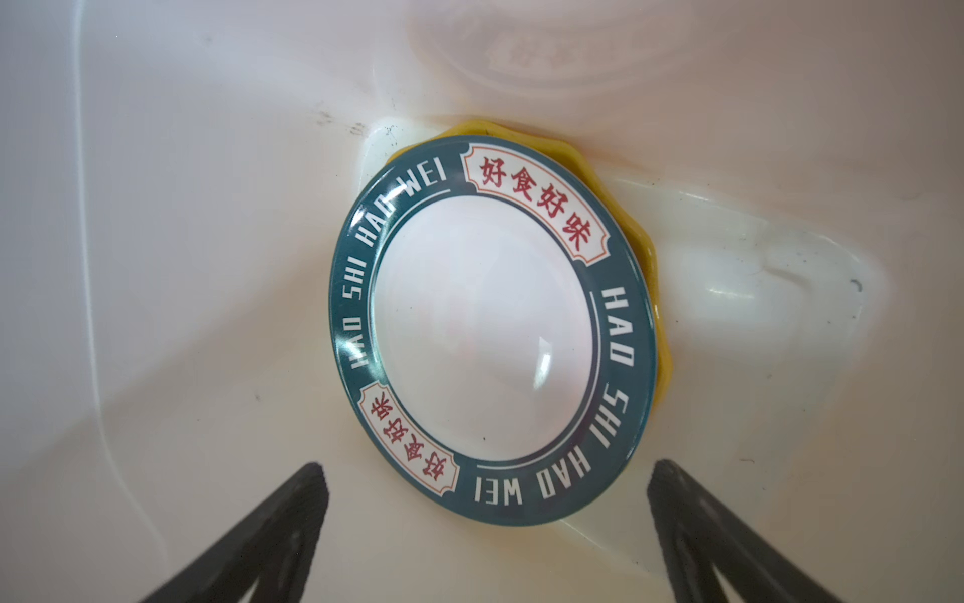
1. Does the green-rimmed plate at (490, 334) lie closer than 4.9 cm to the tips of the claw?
No
